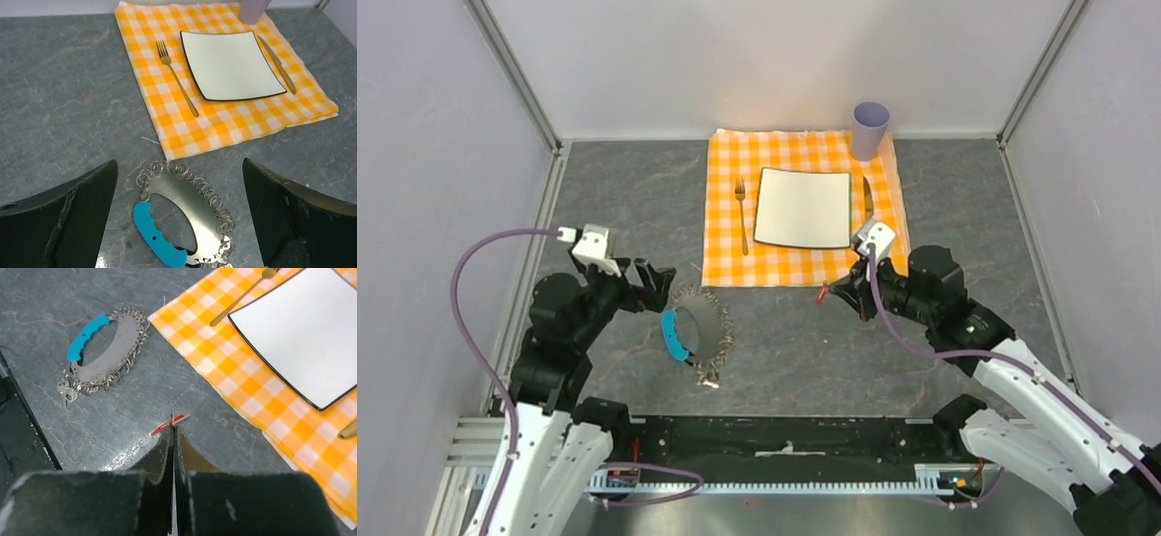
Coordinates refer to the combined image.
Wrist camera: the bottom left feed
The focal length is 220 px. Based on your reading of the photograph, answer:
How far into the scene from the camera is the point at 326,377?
0.327 metres

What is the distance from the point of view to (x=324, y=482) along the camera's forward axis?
285 mm

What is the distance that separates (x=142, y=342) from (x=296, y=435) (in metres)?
0.301

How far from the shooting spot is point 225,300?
16.24 inches

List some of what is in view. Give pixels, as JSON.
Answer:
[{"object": "tiny red-headed key", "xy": [160, 429]}]

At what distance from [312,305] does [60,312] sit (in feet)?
1.608

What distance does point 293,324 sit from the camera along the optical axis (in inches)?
14.36

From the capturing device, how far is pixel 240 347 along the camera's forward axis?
0.373 metres

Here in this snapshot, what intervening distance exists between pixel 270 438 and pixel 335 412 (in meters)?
0.106

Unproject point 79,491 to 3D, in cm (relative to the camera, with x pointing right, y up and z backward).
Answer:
(-1.4, -1.3, -3.2)

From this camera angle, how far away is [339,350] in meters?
0.340

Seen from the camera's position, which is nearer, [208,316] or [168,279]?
[208,316]

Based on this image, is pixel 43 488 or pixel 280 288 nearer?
pixel 43 488

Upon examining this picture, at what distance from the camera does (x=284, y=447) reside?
30.2 centimetres

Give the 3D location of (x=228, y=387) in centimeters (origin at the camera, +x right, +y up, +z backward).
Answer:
(8.2, 2.5, -35.0)

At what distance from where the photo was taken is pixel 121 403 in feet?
1.213

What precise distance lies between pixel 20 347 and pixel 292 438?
525 mm

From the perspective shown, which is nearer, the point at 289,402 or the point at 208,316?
the point at 289,402
